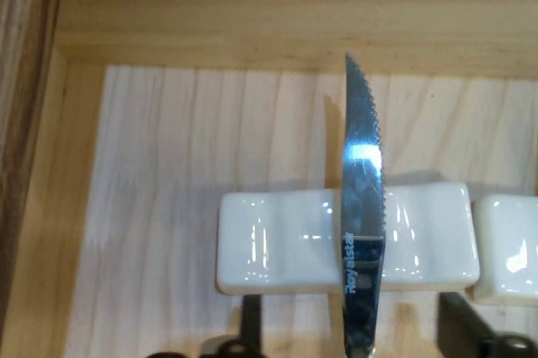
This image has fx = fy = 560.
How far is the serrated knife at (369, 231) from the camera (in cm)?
22.7
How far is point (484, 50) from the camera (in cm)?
23.8
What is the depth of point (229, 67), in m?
0.28
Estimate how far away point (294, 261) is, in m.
0.24
